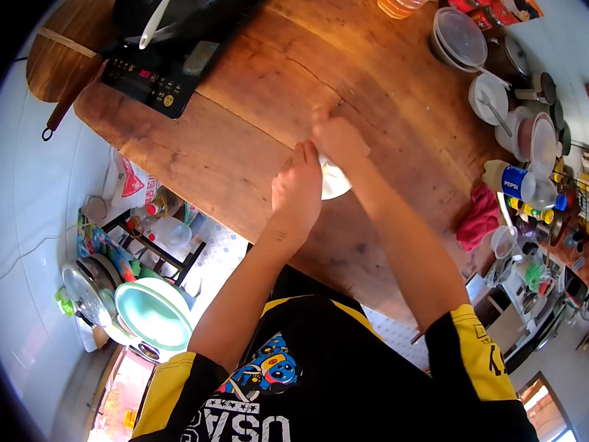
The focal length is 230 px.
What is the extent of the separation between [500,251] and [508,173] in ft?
1.16

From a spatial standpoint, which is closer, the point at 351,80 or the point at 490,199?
the point at 351,80

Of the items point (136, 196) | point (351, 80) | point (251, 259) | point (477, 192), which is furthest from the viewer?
point (136, 196)

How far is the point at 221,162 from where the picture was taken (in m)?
0.43

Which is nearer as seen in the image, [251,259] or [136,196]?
[251,259]

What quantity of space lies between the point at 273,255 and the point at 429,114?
42.7 cm

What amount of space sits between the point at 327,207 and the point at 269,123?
213 millimetres

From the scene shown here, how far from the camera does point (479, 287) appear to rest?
0.56 m

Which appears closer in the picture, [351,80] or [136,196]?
[351,80]

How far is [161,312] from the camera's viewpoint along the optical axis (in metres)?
0.85

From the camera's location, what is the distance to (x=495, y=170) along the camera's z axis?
37.2cm

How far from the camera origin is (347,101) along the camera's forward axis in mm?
387

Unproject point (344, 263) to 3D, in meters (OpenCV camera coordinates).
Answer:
(0.117, 0.102, 0.522)

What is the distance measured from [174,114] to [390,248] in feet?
1.43

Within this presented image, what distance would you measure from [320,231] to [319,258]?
0.07 m

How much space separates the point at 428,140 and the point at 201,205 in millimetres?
512

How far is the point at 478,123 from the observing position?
37.6cm

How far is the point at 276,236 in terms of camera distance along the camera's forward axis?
301mm

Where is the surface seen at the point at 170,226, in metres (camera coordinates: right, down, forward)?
(-0.560, 0.020, 0.913)

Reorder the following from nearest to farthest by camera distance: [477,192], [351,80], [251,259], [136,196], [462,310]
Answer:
[462,310]
[251,259]
[351,80]
[477,192]
[136,196]

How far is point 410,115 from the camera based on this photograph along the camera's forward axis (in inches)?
15.34

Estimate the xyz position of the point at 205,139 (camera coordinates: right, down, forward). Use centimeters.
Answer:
(-18.4, -16.5, 41.8)

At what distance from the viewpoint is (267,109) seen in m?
0.40
